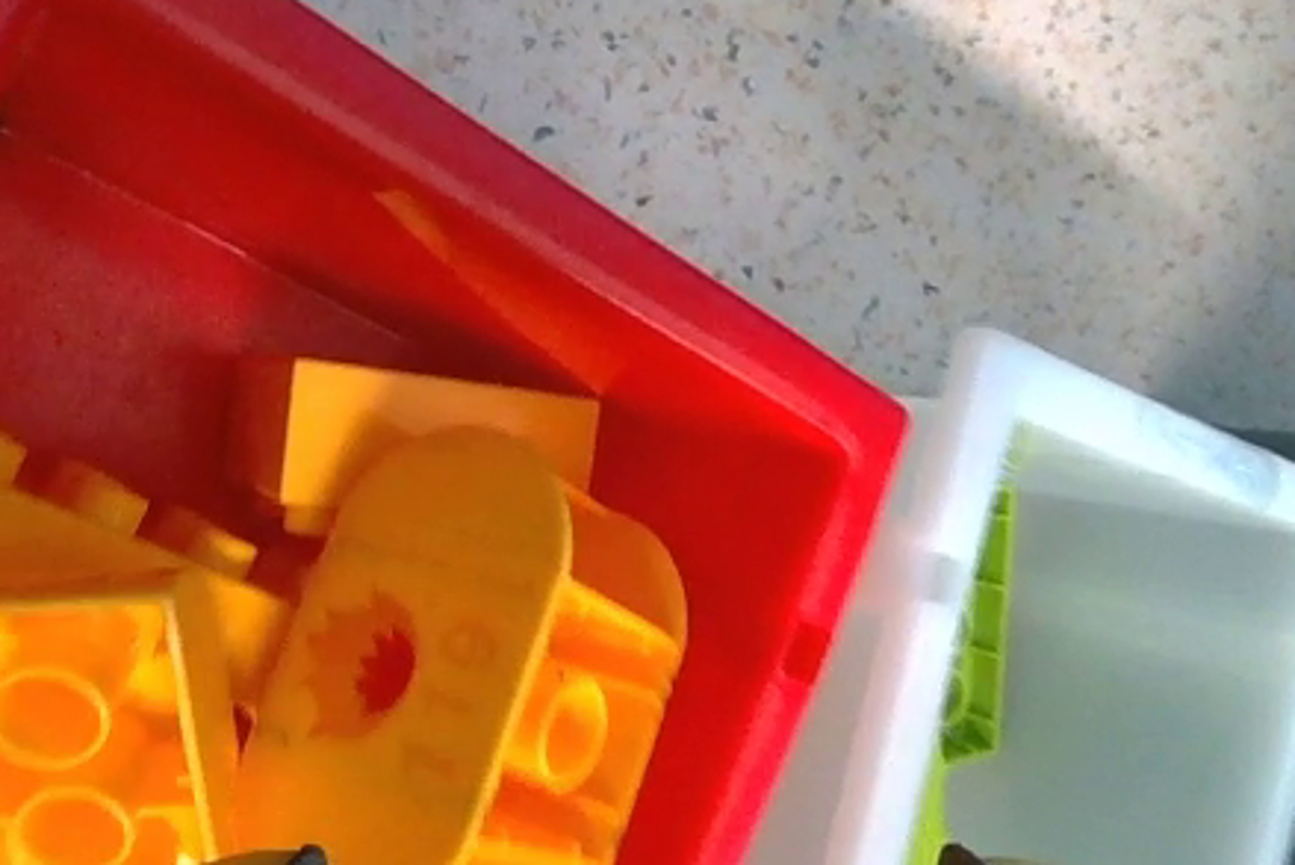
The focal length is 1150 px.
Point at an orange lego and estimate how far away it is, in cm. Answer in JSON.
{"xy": [473, 677], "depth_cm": 13.1}
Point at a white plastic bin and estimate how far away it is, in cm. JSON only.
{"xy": [1187, 565], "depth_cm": 23.8}
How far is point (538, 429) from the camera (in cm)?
17.1
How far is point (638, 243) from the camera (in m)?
0.125
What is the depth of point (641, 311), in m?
0.126
